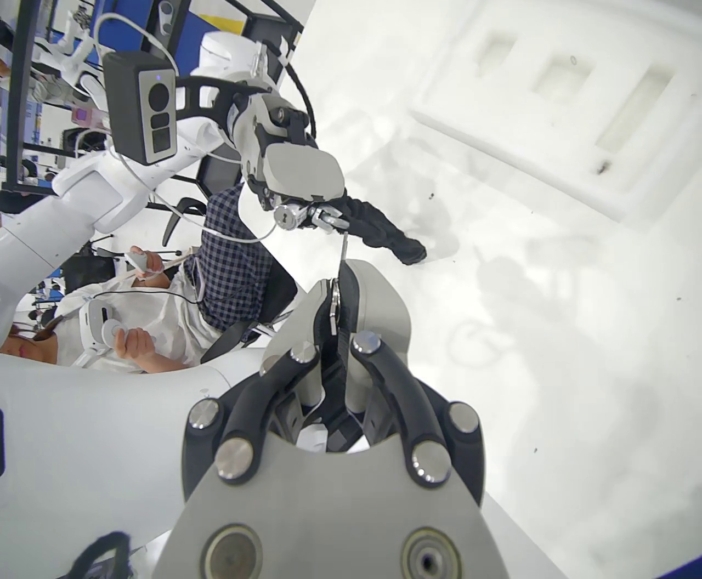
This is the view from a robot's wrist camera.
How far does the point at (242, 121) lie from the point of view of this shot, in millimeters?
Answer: The point at (242, 121) sits about 228 millimeters away.
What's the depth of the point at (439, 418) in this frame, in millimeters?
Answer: It's about 71 millimeters away.
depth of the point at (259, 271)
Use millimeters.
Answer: That's 793 millimeters.
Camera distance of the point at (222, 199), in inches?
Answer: Maybe 26.9 inches.
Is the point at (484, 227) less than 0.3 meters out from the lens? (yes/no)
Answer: no
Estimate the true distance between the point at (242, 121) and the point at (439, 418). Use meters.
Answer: Looks like 0.264 meters.
